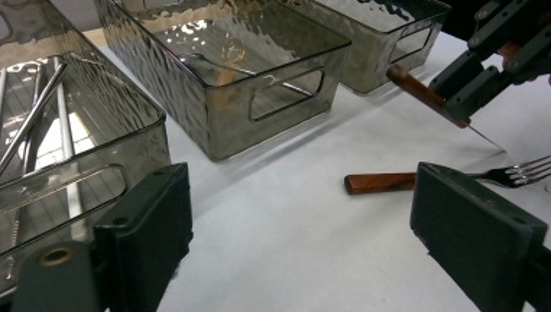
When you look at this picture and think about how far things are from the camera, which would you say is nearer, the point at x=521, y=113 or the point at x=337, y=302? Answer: the point at x=337, y=302
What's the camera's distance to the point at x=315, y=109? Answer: 31.8 cm
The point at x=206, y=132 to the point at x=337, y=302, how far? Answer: 15.7 cm
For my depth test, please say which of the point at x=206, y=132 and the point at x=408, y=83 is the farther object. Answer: the point at x=206, y=132
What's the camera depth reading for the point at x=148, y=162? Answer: 19.9 cm
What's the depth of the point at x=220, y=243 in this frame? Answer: 21.8 cm
